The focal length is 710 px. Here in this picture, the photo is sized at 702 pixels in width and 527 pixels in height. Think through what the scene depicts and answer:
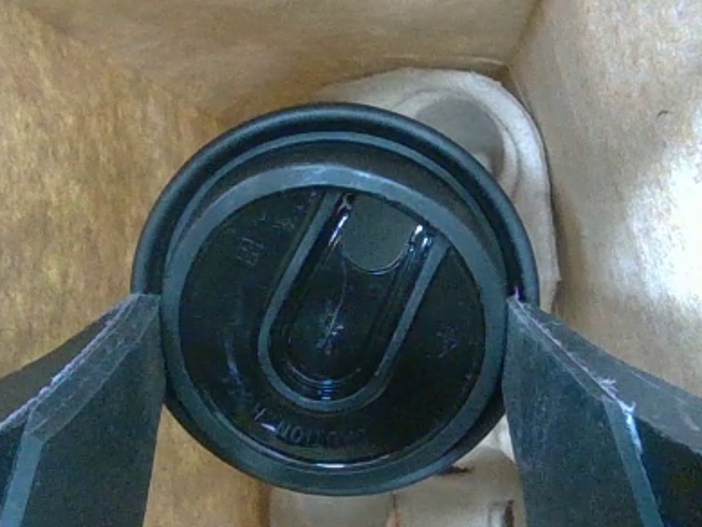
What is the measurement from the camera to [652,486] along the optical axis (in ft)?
0.255

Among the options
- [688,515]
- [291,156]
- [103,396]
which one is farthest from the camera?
[291,156]

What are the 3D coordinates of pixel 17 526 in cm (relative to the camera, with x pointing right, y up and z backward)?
(-3.7, -2.9, -7.9)

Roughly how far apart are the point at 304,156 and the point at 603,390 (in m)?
0.068

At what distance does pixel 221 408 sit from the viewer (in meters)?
0.146

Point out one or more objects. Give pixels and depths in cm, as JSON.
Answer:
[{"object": "lidded takeout coffee", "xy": [323, 282], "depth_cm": 14.3}]

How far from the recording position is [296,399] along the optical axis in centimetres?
14.7

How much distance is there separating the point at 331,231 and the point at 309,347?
0.025 meters

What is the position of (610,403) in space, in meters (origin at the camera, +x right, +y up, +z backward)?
(0.033, -0.018, -0.091)

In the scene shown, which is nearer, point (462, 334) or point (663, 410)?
point (663, 410)

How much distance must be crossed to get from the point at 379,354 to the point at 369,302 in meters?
0.011

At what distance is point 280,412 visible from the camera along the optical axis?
0.486 feet

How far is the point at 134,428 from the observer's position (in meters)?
0.121

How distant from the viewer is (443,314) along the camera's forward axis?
142 mm

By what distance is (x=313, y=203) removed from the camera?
13.6 cm

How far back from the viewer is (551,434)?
0.374 feet

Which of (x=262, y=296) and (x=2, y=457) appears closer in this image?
(x=2, y=457)
